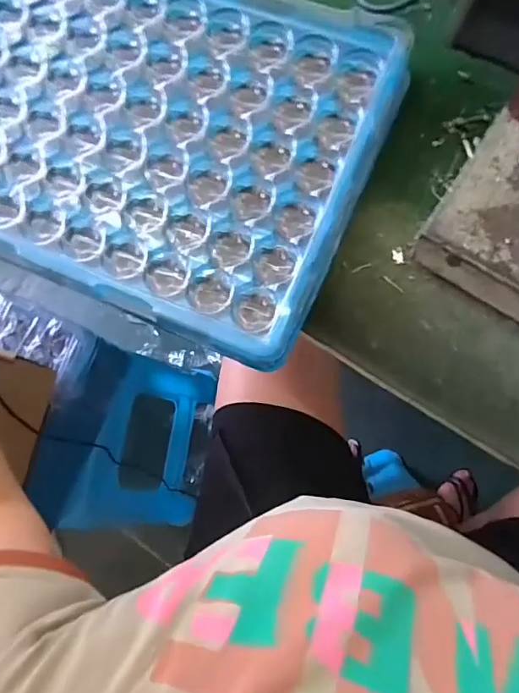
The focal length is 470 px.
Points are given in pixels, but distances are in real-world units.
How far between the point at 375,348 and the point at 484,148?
15.4cm

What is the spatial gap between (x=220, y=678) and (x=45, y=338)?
1.646ft

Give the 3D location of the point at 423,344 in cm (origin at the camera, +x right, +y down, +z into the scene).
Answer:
(12.8, 0.1, 37.3)

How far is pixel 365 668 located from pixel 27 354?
0.526 metres

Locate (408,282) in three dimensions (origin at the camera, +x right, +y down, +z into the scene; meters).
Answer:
(0.118, -0.048, 0.385)

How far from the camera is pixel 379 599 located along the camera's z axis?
8.94 inches

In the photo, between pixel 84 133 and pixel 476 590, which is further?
pixel 84 133

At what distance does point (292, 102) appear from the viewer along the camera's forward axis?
423 mm

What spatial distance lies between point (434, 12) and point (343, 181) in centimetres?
17.9

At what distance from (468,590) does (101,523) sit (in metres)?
0.637

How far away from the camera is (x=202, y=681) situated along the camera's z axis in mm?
174

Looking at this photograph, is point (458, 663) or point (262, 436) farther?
point (262, 436)

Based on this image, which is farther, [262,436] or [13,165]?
[262,436]

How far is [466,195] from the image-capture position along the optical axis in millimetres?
346

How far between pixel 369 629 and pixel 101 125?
423 mm

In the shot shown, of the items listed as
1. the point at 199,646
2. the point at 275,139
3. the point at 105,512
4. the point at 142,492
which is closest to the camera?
the point at 199,646

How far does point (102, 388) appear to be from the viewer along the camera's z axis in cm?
65.7

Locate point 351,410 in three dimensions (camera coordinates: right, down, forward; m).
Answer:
(0.215, 0.155, 1.090)

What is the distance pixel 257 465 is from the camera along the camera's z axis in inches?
19.92

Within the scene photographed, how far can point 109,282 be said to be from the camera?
0.381m

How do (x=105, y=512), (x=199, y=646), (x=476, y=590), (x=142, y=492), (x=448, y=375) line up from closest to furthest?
(x=199, y=646) < (x=476, y=590) < (x=448, y=375) < (x=105, y=512) < (x=142, y=492)

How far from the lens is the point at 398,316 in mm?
380

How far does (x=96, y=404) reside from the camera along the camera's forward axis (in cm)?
65.5
